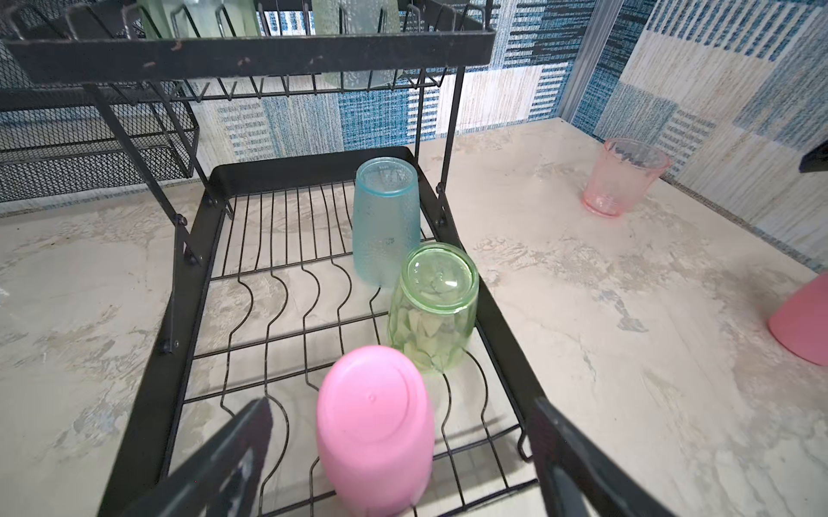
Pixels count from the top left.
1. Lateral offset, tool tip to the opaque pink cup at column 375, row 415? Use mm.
10 mm left.
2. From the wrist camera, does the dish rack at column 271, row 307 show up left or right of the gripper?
Left.
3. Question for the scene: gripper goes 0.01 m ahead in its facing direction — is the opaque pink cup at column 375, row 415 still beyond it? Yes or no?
Yes.
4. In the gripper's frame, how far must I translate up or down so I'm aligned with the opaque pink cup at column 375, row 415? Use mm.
49 mm down.
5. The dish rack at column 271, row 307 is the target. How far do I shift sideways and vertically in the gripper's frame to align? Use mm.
132 mm left; 104 mm down.
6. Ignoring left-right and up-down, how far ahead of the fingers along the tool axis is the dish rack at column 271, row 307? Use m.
0.193 m.
